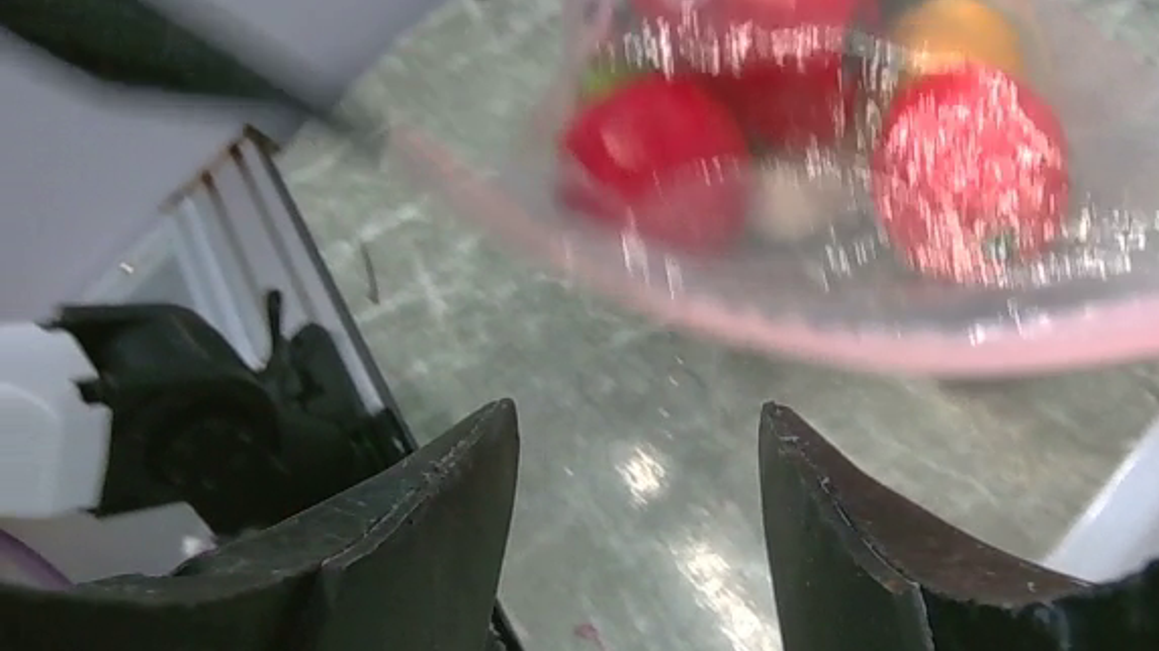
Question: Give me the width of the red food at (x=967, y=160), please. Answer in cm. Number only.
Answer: 6.0

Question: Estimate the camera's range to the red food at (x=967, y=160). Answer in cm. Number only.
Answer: 25.4

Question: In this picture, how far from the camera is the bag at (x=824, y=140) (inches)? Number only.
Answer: 10.9

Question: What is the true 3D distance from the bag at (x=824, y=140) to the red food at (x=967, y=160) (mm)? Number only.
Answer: 49

